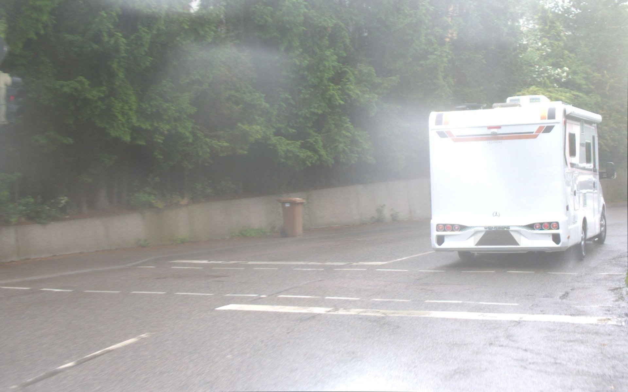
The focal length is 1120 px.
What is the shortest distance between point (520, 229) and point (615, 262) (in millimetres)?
2802

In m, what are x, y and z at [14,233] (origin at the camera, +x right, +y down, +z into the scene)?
(-5.27, 0.73, 19.88)

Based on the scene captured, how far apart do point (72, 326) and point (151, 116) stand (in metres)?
14.6

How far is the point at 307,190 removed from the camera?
30789mm

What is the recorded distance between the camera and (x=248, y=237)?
89.0 feet

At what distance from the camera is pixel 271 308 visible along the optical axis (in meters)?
13.2

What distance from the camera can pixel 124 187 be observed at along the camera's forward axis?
2408cm

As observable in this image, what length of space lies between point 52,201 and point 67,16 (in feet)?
11.6

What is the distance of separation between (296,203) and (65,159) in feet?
22.2

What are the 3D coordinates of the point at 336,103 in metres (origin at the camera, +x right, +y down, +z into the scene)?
(0.66, -2.37, 30.33)

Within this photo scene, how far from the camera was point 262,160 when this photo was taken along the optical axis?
28362 mm

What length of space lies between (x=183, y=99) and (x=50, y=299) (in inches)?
386

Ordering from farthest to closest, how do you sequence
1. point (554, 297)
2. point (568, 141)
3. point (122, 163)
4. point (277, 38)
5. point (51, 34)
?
point (277, 38)
point (122, 163)
point (51, 34)
point (568, 141)
point (554, 297)

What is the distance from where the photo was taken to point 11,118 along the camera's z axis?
18.0 metres

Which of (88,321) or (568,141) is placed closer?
(88,321)

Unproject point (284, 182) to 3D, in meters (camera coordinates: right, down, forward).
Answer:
(-0.75, -0.25, 30.14)

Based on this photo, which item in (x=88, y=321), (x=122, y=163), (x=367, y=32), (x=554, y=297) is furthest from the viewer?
(x=367, y=32)

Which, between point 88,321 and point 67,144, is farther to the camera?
point 67,144

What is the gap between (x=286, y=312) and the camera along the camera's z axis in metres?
12.9

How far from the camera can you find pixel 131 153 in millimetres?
23852

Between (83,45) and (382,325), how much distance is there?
11209mm

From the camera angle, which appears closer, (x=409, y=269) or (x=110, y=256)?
(x=409, y=269)

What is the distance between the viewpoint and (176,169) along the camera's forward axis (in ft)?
81.1
